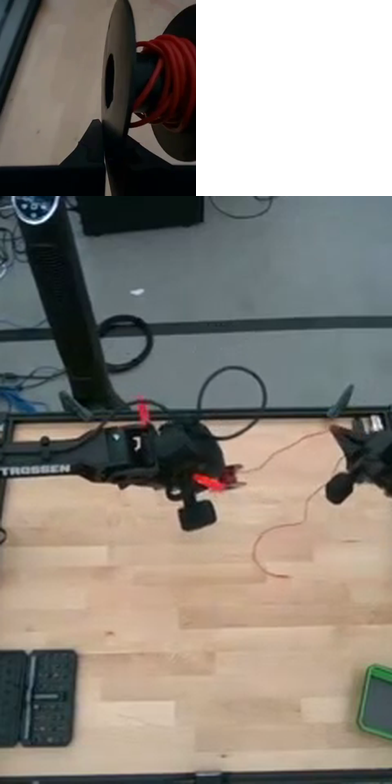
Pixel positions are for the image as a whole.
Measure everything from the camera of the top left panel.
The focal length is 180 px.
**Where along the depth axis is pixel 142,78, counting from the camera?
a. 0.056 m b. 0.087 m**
b. 0.087 m

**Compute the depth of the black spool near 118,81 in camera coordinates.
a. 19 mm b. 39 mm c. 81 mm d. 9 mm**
c. 81 mm

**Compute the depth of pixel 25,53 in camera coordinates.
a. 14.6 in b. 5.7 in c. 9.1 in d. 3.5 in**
a. 14.6 in

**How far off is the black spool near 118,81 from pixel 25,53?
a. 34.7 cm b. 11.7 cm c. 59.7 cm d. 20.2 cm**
a. 34.7 cm

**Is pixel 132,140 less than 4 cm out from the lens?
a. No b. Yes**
a. No

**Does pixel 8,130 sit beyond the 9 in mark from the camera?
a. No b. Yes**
b. Yes

